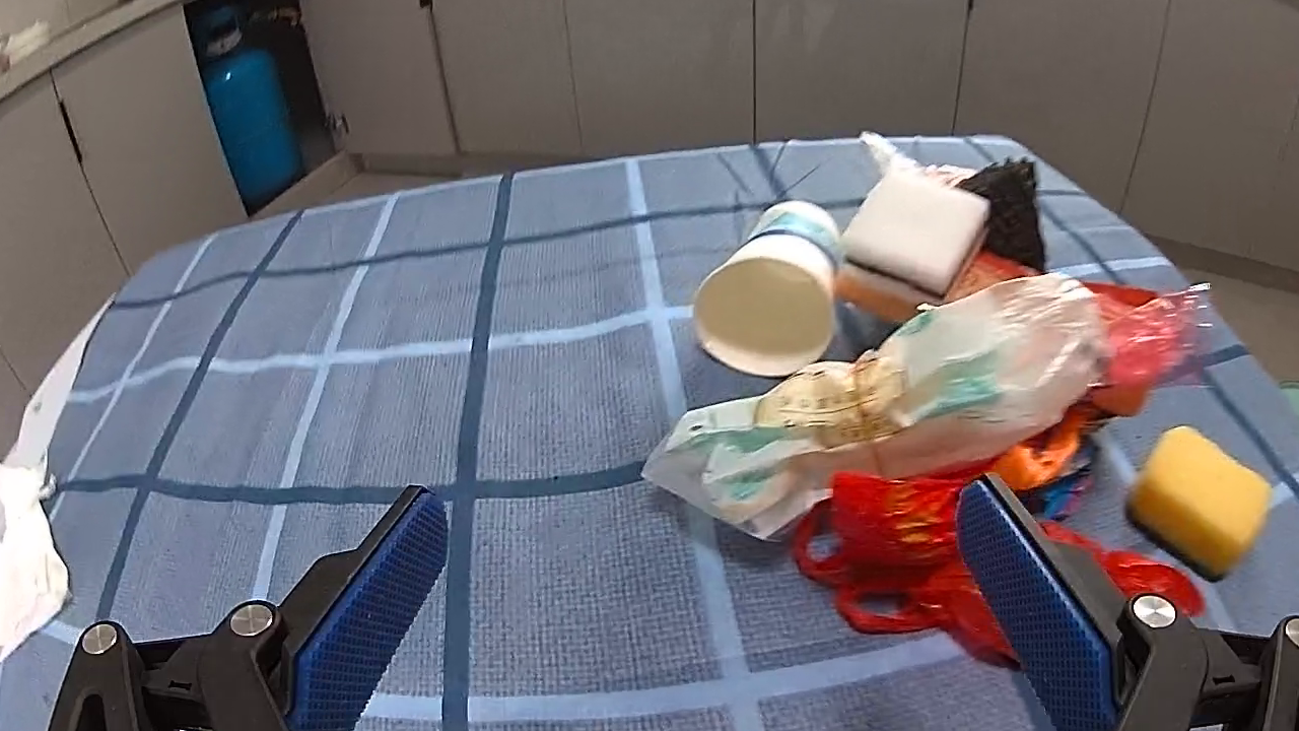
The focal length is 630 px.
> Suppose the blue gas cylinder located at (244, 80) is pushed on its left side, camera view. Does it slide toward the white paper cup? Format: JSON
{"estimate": "yes"}
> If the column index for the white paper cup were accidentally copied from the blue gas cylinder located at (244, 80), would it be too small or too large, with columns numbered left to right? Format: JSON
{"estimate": "too small"}
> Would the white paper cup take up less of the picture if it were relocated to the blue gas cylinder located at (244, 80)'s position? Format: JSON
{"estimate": "yes"}
